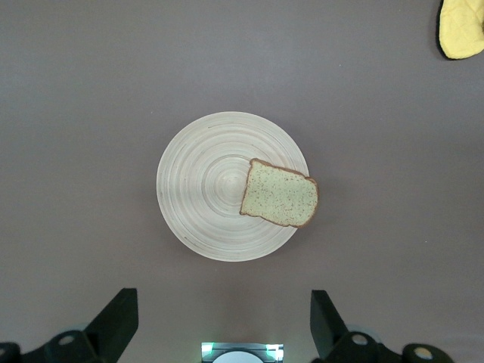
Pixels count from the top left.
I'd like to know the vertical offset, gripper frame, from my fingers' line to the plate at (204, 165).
Just 6.3 centimetres up.
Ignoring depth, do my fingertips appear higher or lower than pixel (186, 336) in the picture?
The fingertips are higher in the picture.
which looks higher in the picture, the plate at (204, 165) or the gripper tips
The plate at (204, 165) is higher in the picture.
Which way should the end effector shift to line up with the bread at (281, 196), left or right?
Right.
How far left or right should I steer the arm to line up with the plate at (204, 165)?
6.9 centimetres to the left, roughly.
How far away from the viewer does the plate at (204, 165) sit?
I'd say 58.3 centimetres.
